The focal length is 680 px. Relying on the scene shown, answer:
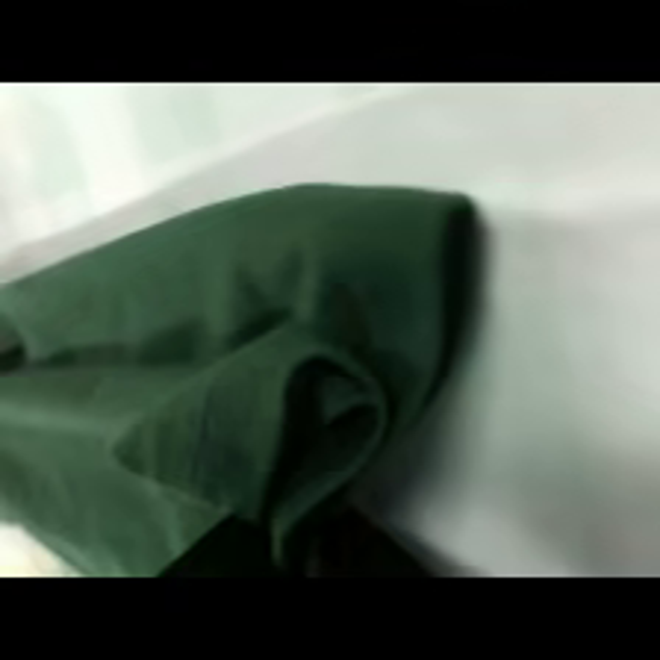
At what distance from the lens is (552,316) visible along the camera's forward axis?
0.409 ft

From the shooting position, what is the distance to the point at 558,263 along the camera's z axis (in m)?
0.120

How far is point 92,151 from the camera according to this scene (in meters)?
0.226

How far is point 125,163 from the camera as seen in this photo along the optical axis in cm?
21.3

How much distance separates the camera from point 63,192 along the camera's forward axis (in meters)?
0.250

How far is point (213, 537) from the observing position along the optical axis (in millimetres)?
150

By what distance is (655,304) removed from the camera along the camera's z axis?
0.111 metres
